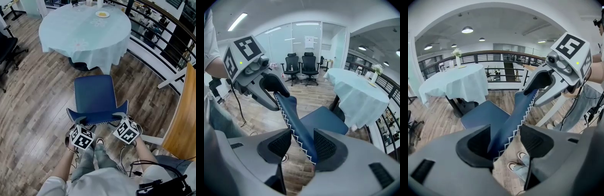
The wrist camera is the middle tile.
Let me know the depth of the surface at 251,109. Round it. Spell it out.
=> One hundred eleven centimetres.
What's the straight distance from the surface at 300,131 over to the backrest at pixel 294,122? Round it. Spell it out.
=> Two centimetres.
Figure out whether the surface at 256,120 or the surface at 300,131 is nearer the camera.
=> The surface at 300,131.
